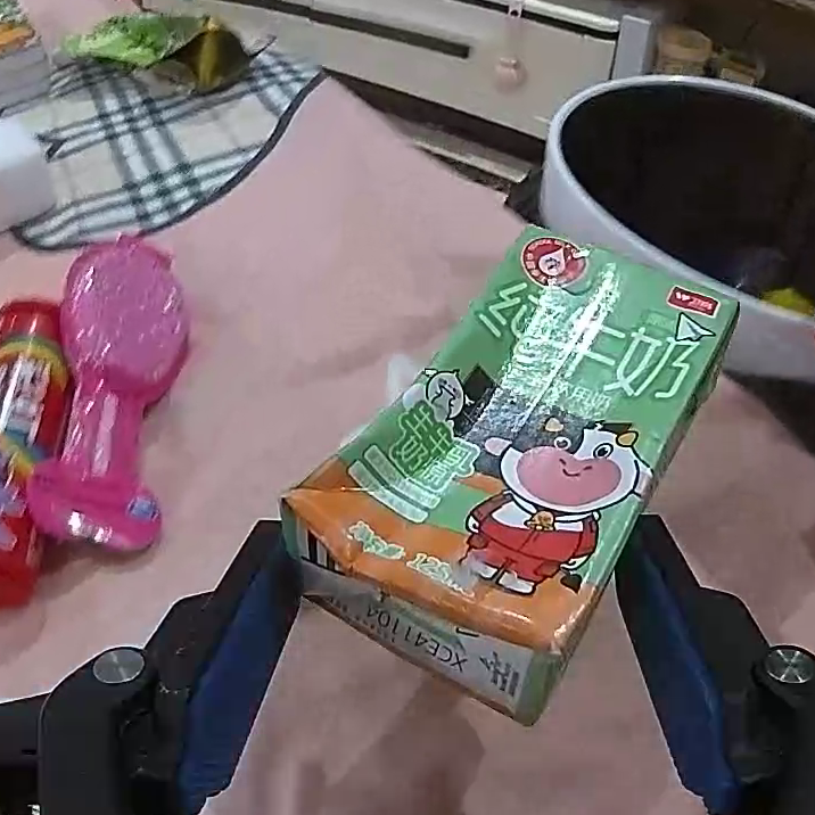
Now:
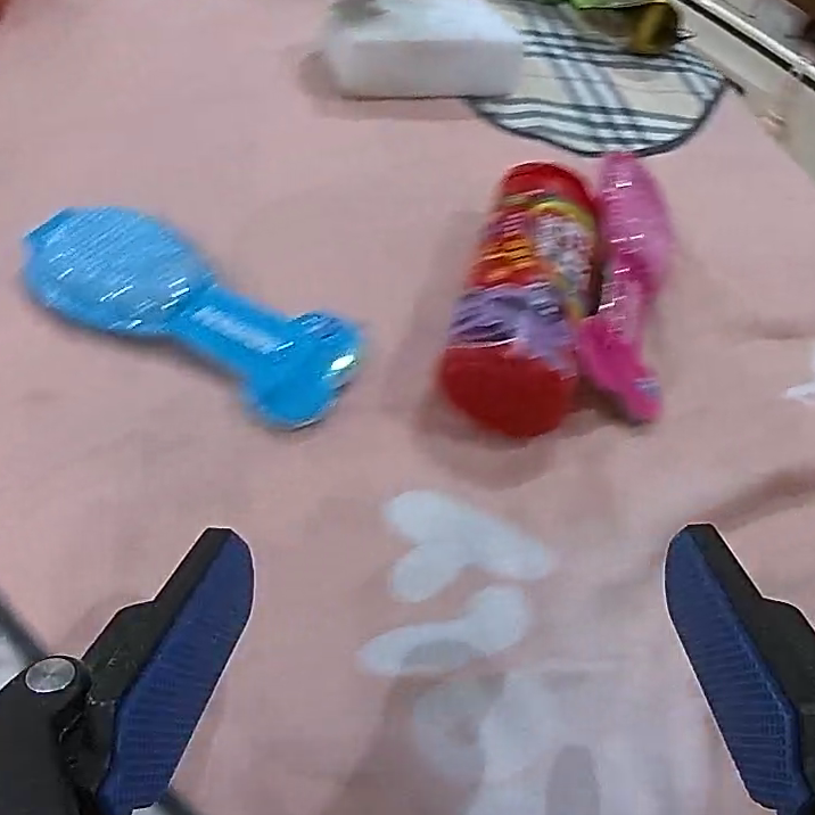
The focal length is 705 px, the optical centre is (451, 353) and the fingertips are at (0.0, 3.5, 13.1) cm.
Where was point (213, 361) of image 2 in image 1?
out of view
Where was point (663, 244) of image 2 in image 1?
[157, 331]
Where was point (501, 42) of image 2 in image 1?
[19, 161]
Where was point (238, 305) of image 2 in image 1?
out of view
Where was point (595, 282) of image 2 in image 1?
[55, 421]
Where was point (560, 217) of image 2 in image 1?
[10, 364]
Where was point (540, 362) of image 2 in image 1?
out of view
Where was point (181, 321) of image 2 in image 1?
out of view
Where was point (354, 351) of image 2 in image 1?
out of view
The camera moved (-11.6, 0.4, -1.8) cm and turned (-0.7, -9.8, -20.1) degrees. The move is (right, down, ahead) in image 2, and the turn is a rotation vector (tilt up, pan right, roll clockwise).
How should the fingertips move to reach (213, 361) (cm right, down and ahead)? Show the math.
Same point in image 1: out of view, so can't triangulate
Depth by eye ≈ 17.5 cm
Right of the camera ≈ -6.2 cm
Down from the camera ≈ 0.2 cm
Offset = (right, down, depth) − fingertips = (-6.2, 0.2, 17.5) − (0.0, 3.5, 13.1) = (-6.2, -3.3, 4.4) cm
Between the fingers? no
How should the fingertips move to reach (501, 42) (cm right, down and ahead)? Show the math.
Same point in image 1: (19, 161)
Lens distortion: too large to triangulate
Depth by eye ≈ 27.7 cm
Right of the camera ≈ 2.1 cm
Down from the camera ≈ -13.1 cm
Offset = (right, down, depth) − fingertips = (2.1, -13.1, 27.7) − (0.0, 3.5, 13.1) = (2.1, -16.6, 14.6) cm
Between the fingers? no
